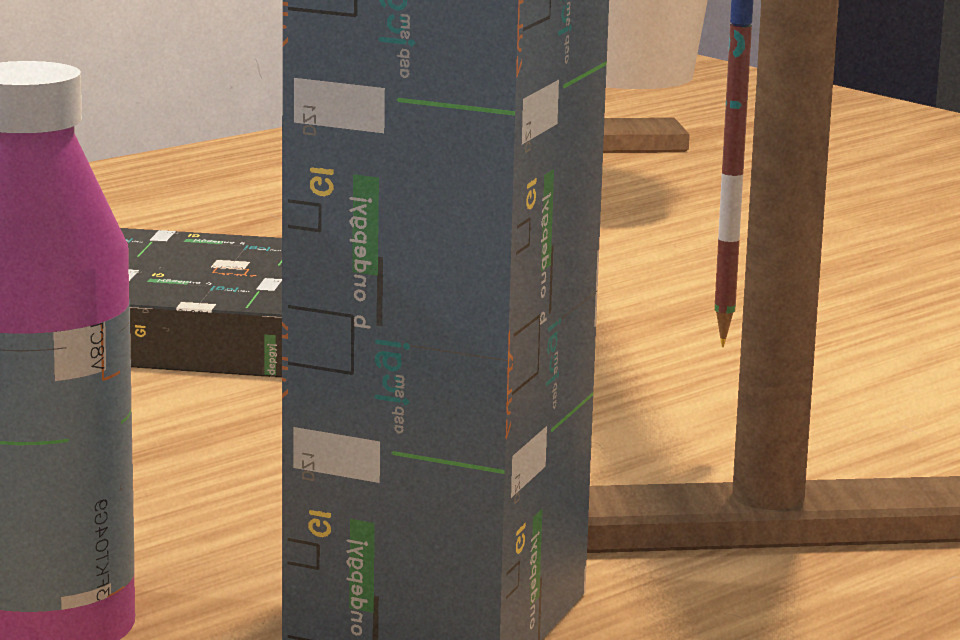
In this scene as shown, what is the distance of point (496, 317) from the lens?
2.159ft

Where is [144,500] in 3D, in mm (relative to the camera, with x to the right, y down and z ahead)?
(-108, 58, 814)

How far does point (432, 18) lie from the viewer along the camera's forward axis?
64.1 centimetres

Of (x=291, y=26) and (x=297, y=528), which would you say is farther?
(x=297, y=528)

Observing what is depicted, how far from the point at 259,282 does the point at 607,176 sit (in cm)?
30.8

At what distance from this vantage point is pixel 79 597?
698 millimetres

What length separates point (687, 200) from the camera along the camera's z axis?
1.19 meters

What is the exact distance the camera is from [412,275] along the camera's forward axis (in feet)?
2.18

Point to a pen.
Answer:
[733,163]

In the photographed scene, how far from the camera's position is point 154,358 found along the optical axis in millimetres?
935

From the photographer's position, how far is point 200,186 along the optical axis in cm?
119.0

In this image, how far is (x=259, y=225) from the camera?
3.701ft

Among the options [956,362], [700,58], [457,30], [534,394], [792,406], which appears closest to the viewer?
[457,30]

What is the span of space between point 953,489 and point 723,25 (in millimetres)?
3392

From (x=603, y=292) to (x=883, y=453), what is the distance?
202mm

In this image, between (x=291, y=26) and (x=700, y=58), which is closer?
(x=291, y=26)

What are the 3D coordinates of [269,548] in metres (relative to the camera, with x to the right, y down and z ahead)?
(-0.065, 0.071, 0.779)
